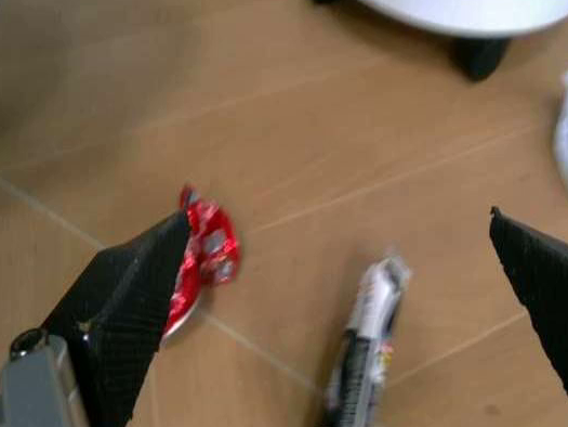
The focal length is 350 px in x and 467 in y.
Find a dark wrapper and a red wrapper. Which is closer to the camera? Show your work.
Dark wrapper: pixel (359, 353), depth ~ 26.2 cm
Red wrapper: pixel (206, 247), depth ~ 29.4 cm
Comparison: 26.2 < 29.4
Closer to the camera: dark wrapper
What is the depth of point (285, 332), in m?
0.307
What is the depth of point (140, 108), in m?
0.419
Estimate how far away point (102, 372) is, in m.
0.074
